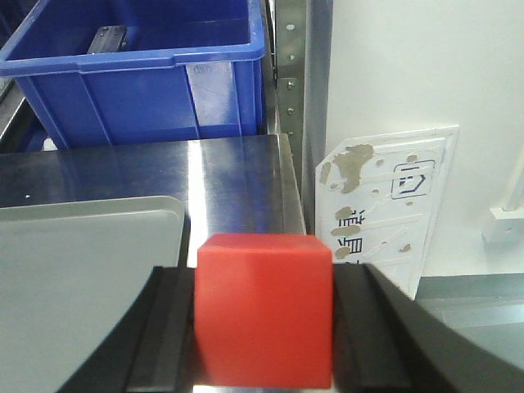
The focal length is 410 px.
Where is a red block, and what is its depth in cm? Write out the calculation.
Position in the image: (264, 307)
Endpoints: (194, 310), (332, 311)
Size in the image = √((332 - 194)² + (311 - 310)²) = 138 px
Real size ≈ 3.3 cm
Distance = focal length × real size / size in the image = 410 × 3.3 / 138 = 9.8 cm
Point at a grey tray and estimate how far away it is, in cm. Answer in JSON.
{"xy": [74, 271], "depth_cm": 43.0}
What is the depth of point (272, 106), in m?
0.693
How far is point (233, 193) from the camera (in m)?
0.509
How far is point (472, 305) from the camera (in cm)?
132.0
